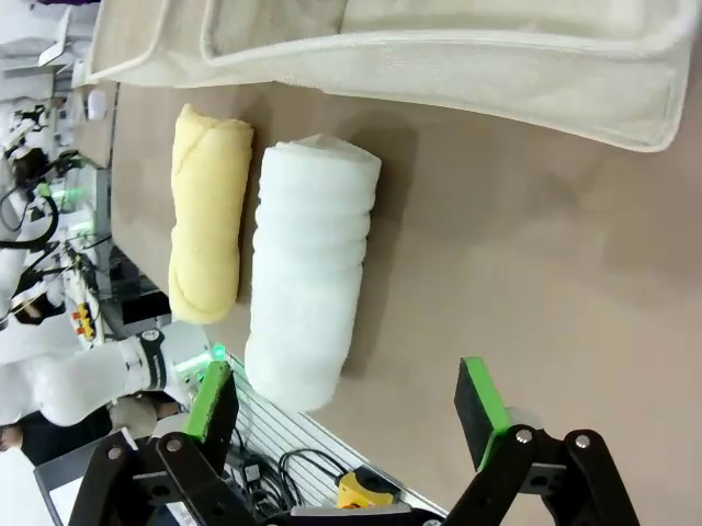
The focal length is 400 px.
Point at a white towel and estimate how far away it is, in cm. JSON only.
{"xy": [306, 275], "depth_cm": 26.9}
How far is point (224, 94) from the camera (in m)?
0.422
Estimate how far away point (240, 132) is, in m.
0.357
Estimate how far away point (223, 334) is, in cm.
49.0
